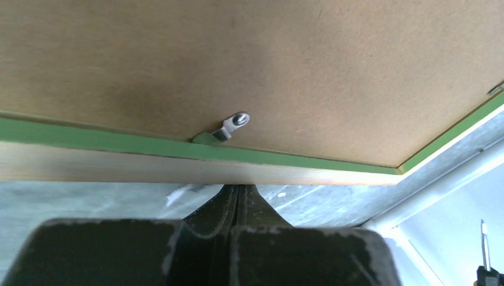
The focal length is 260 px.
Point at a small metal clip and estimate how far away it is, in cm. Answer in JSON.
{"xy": [219, 136], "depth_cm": 9.6}
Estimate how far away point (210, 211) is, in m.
0.085
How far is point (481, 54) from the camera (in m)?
0.122
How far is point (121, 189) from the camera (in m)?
0.118
